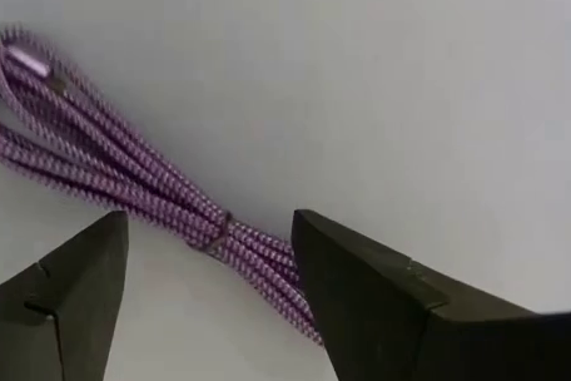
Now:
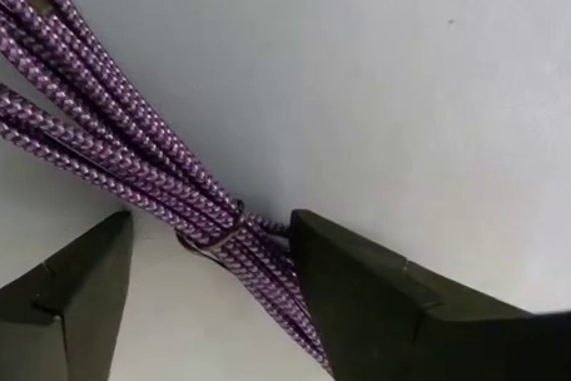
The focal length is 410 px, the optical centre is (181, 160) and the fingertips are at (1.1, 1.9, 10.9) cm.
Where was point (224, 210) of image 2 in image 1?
[211, 222]
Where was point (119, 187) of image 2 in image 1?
[125, 208]
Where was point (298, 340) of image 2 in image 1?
[297, 327]
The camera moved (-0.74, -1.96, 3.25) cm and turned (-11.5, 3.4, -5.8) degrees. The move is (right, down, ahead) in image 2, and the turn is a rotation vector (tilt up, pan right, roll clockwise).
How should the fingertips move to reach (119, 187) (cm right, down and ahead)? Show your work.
Same point in image 1: (125, 208)
Lens distortion: small
Corrected for the turn = (125, 208) rotated by (11.5, -3.4, 5.8) degrees = (100, 118)
Parallax in y = 118 − 187 = -69 px
Pixels from centre = 118 − 160 = -42 px
Depth = (focal length × move down − pixels from centre × move ahead) / parallax = (410 × (-1.96) − (-42) × 3.25) / (-69) = (-803.6 − (-136.5)) / (-69) = -667.1 / (-69) = 9.7 cm
Right of the camera = (x − centre x) × depth / focal length = (119 − 181) × 9.7 / 410 = -1.5 cm
Down from the camera = (y − centre y) × depth / focal length = (187 − 160) × 9.7 / 410 = 0.6 cm
Offset = (right, down, depth) − fingertips = (-1.5, 0.6, 9.7) − (1.1, 1.9, 10.9) = (-2.6, -1.3, -1.2) cm
Between the fingers? maybe
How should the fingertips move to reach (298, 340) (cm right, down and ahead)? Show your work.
Same point in image 1: (297, 327)
Lens distortion: small
Corrected for the turn = (297, 327) rotated by (11.5, -3.4, 5.8) degrees = (253, 244)
Parallax in y = 244 − 340 = -96 px
Pixels from centre = 244 − 160 = 84 px
Depth = (focal length × move down − pixels from centre × move ahead) / parallax = (410 × (-1.96) − 84 × 3.25) / (-96) = (-803.6 − 273) / (-96) = -1076.6 / (-96) = 11.2 cm
Right of the camera = (x − centre x) × depth / focal length = (298 − 181) × 11.2 / 410 = 3.2 cm
Down from the camera = (y − centre y) × depth / focal length = (340 − 160) × 11.2 / 410 = 4.9 cm
Offset = (right, down, depth) − fingertips = (3.2, 4.9, 11.2) − (1.1, 1.9, 10.9) = (2.1, 3.0, 0.3) cm
Between the fingers? no
